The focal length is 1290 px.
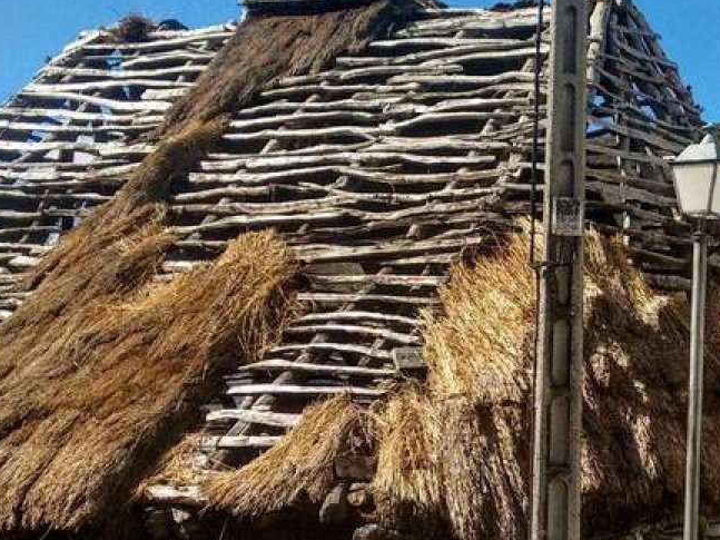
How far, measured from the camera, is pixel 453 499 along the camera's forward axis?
896 centimetres

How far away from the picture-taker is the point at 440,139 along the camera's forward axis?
12941 mm

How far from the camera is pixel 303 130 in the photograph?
46.2ft

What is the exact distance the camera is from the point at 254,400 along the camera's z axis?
10.5 metres

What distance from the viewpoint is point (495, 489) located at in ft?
29.7

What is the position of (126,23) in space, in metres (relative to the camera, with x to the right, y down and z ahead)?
(-3.21, -3.37, 17.66)

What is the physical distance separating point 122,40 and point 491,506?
35.1 ft

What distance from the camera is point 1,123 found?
1679 cm

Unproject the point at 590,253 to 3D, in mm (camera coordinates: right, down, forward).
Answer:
(1989, -144, 11235)

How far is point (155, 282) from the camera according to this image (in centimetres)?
1255

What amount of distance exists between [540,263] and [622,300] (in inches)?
163

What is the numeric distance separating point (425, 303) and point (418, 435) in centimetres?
174

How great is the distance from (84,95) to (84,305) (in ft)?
16.6

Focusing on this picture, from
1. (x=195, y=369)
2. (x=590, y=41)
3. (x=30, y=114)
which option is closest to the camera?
(x=195, y=369)

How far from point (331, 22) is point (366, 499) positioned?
26.4 feet

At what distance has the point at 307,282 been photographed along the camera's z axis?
1190cm

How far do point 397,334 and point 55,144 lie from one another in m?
7.00

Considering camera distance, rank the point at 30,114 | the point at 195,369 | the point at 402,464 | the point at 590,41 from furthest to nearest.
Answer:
the point at 30,114
the point at 590,41
the point at 195,369
the point at 402,464

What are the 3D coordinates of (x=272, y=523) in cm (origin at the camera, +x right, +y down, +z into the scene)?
(-68, 196, 992)

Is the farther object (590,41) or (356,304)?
(590,41)

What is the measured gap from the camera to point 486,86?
13649mm

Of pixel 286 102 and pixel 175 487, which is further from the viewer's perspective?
pixel 286 102

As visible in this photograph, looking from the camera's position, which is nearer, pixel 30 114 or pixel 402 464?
pixel 402 464
